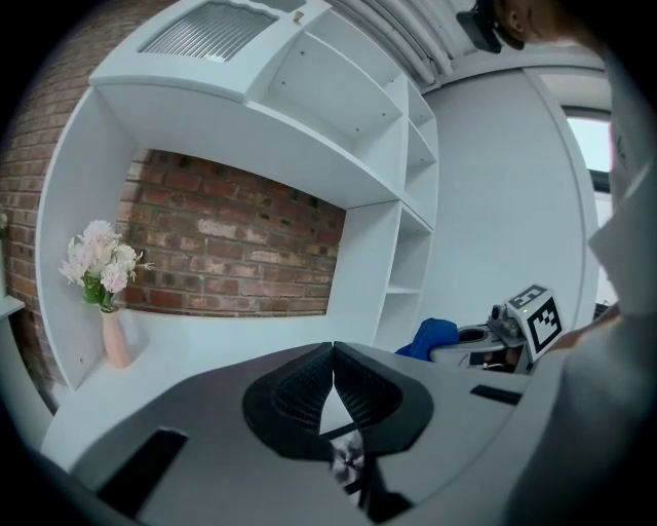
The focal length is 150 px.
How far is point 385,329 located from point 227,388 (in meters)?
0.731

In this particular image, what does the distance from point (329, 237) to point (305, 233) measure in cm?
11.1

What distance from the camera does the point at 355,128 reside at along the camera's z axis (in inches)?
19.54

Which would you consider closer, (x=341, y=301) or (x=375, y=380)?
(x=375, y=380)

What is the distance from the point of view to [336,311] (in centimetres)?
55.5

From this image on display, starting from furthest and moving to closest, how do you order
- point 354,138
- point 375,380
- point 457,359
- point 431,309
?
1. point 431,309
2. point 354,138
3. point 457,359
4. point 375,380

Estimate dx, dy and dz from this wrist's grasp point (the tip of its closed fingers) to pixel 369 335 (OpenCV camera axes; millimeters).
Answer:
(98, 154, 317)

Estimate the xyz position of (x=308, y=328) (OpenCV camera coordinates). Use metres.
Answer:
(-0.091, 0.236, 0.549)

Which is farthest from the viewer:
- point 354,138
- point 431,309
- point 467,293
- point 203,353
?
point 431,309

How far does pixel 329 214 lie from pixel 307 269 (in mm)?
249

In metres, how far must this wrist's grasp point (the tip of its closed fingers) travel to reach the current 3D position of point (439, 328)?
0.177

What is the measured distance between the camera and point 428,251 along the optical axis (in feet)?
1.869

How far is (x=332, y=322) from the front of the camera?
0.565m

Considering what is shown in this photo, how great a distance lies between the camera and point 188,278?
372 mm

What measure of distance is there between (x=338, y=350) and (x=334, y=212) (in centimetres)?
61.9

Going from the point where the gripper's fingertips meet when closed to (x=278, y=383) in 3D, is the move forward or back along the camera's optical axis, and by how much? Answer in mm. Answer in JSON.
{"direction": "back", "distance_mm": 53}

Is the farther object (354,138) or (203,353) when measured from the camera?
(354,138)

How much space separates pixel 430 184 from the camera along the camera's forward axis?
0.572 meters

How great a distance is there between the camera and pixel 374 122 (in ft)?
1.461

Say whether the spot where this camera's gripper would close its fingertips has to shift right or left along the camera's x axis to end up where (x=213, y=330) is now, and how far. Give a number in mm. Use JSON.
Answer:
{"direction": "left", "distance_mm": 351}

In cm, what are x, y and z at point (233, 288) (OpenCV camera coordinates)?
(-32.8, 7.7, 45.9)

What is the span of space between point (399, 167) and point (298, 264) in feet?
1.557

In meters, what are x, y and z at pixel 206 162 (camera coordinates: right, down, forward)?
(-0.386, -0.313, 0.347)

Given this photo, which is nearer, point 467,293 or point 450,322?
point 450,322

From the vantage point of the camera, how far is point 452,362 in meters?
0.156

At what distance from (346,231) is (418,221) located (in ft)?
0.843

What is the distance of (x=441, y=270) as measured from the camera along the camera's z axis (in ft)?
2.637
